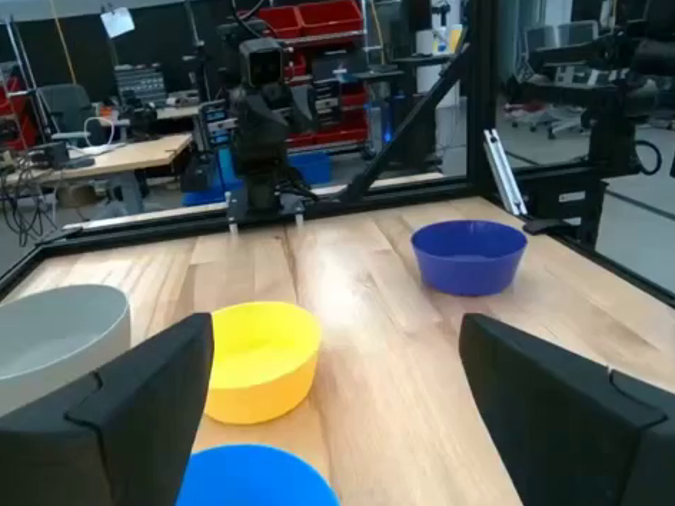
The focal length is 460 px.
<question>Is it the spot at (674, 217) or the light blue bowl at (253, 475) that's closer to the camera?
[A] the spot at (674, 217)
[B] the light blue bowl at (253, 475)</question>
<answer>B</answer>
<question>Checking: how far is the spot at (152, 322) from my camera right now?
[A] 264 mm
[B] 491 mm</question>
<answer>B</answer>
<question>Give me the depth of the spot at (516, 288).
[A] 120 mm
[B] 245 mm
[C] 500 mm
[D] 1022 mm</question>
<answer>C</answer>
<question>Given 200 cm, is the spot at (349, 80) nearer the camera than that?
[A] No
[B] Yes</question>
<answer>A</answer>
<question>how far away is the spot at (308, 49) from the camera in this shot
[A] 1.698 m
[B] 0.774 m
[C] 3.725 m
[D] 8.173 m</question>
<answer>C</answer>
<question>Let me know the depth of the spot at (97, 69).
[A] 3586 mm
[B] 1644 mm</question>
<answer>A</answer>
